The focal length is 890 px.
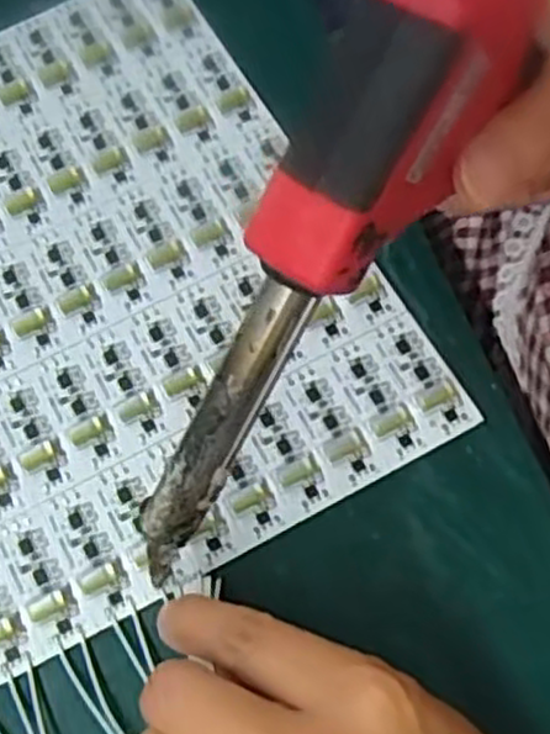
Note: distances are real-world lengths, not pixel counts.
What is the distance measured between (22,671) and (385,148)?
7.35 inches

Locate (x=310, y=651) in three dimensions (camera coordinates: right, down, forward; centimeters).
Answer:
(0.9, 7.3, 22.7)

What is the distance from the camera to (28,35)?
36.1 cm

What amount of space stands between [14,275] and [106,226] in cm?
3.9

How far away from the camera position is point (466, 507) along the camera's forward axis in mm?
297

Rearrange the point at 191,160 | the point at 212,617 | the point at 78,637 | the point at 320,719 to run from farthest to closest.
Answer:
the point at 191,160 > the point at 78,637 > the point at 212,617 > the point at 320,719

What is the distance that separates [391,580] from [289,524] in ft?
0.120

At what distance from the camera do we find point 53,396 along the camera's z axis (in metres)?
0.304

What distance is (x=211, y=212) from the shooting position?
0.333m

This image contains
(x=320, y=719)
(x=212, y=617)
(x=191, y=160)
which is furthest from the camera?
(x=191, y=160)

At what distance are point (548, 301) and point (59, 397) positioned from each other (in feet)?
0.549

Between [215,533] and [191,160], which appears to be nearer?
[215,533]

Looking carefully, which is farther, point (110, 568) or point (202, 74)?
point (202, 74)

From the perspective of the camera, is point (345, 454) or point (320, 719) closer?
point (320, 719)

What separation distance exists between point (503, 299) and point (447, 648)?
7.27 inches

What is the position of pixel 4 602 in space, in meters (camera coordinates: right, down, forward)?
(-0.087, 0.075, 0.276)

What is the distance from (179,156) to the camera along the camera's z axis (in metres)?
0.342

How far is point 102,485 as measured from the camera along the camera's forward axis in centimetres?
29.3

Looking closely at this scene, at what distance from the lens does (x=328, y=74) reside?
1113mm

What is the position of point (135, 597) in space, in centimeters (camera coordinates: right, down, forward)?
(-4.5, 7.4, 27.9)

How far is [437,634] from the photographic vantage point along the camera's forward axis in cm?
28.0

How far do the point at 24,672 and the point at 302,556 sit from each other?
95 mm

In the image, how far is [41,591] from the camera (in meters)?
0.277
